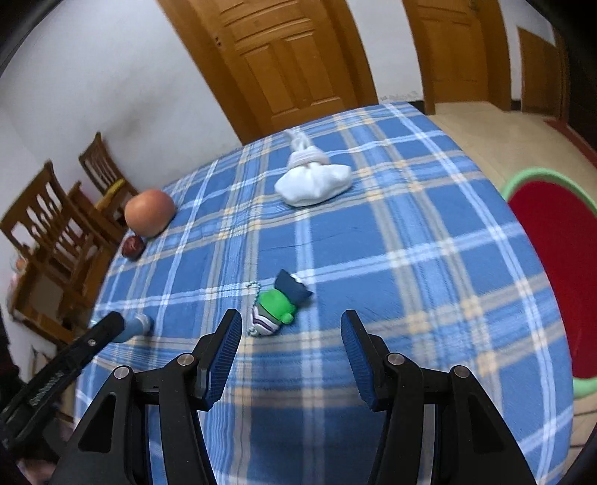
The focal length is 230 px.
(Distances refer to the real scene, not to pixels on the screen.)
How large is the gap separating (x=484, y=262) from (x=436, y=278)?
0.04 meters

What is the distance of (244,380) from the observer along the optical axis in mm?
135

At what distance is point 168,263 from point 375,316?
0.23 meters

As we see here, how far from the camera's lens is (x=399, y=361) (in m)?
0.07

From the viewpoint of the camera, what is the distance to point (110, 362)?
18.8cm

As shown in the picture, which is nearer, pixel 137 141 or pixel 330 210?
pixel 330 210

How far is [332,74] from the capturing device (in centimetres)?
121.0

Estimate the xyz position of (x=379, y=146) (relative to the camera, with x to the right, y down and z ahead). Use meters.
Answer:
(0.094, -0.119, 0.221)

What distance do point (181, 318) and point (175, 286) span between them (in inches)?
1.66

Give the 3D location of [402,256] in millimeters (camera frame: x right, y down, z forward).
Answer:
(74, 1, 145)

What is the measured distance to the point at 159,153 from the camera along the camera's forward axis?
4.610 feet

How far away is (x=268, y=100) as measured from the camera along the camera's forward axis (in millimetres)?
1385

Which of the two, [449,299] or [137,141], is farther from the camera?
[137,141]

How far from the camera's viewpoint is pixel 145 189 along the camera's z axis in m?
1.65

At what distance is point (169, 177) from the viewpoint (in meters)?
1.60

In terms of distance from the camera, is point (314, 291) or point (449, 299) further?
point (314, 291)

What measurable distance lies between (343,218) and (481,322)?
0.13 m
